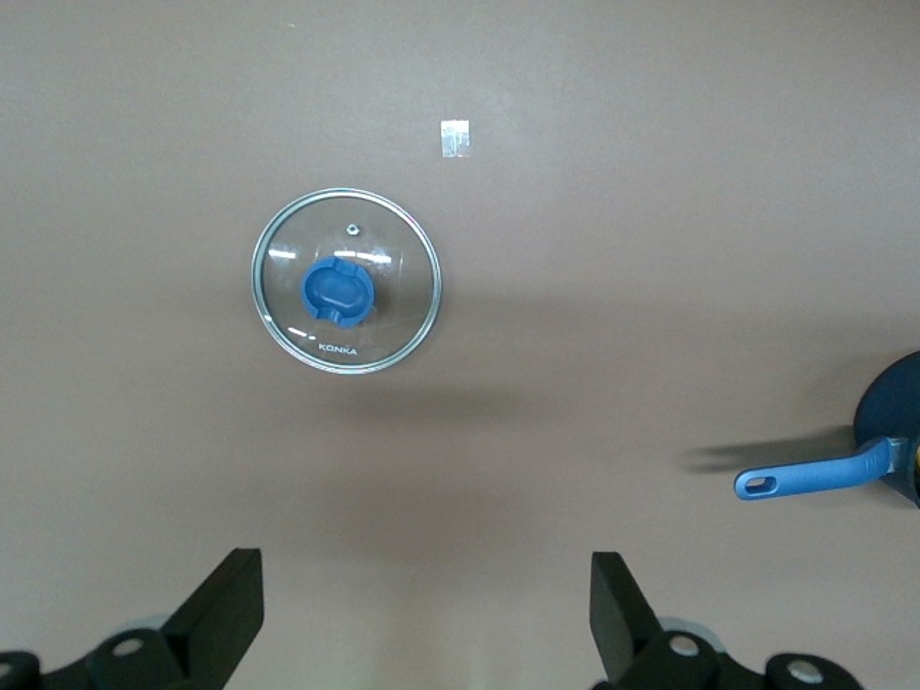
With the camera turned upside down around its lens axis, which side of the lid would the handle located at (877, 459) be on, right or left? Format: JSON
Answer:
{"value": "left"}
If you're looking at the handle in the image and want to look at the lid next, which way do you shift your gaze, left or right? Format: JSON
Answer:
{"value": "left"}
